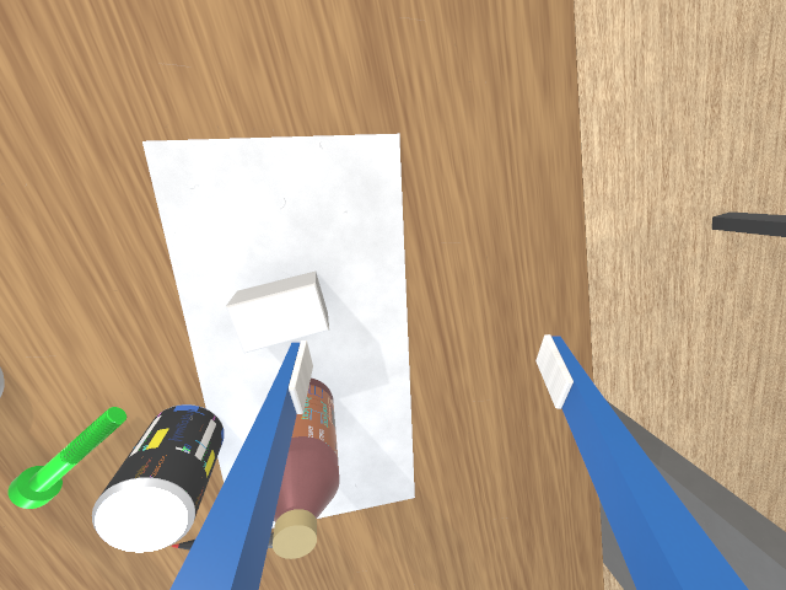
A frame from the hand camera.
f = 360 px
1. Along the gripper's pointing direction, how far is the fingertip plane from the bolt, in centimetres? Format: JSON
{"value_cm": 8}
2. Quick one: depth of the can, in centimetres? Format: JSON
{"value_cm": 28}
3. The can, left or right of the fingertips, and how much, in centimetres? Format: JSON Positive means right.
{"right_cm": -19}
